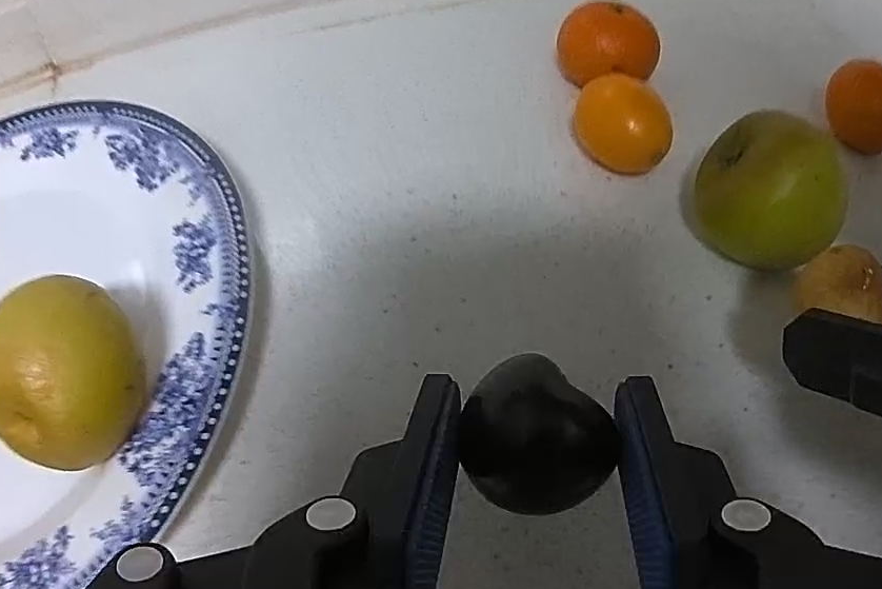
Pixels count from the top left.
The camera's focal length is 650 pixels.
[request] Determine whether the dark fruit located at (535,444) is wider than 1 cm.
(A) Yes
(B) No
[reply] A
[request] Estimate depth: the dark fruit located at (535,444).
(A) 17.6 cm
(B) 10.6 cm
[reply] B
[request] need distance the dark fruit located at (535,444) to the orange located at (605,35)
(A) 31.3 cm
(B) 17.8 cm
(C) 55.1 cm
(D) 96.9 cm
[reply] B
